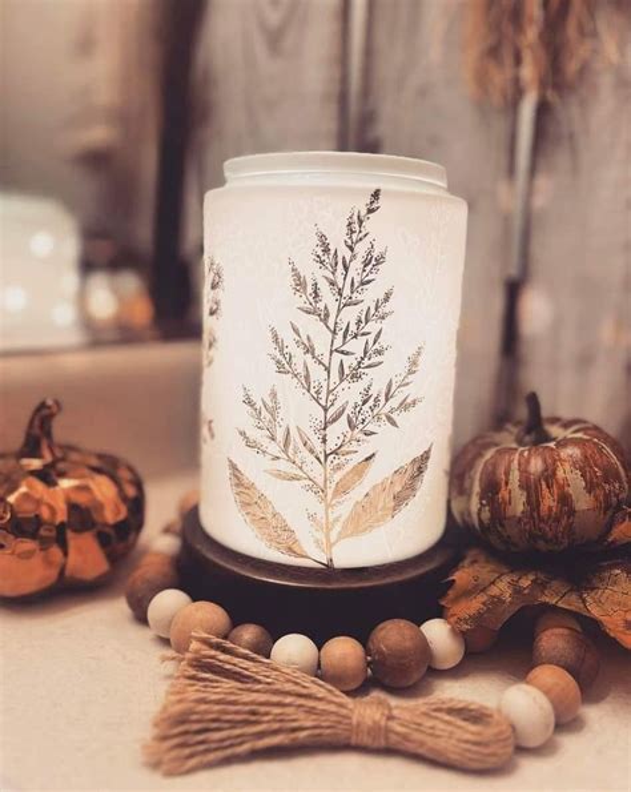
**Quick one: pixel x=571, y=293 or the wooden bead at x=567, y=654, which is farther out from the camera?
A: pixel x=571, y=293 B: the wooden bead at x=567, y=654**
A: pixel x=571, y=293

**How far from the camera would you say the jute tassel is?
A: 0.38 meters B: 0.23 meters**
A: 0.38 meters

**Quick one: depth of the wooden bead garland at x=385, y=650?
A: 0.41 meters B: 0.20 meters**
A: 0.41 meters

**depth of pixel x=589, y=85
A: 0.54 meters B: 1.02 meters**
A: 0.54 meters

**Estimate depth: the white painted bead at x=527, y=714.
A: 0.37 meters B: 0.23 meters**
A: 0.37 meters

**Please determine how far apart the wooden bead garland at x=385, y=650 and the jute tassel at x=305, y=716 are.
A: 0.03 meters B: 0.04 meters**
B: 0.04 meters

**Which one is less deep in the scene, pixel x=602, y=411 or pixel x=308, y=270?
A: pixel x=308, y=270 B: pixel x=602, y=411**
A: pixel x=308, y=270

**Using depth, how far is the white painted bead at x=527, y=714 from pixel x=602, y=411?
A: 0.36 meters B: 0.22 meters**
B: 0.22 meters

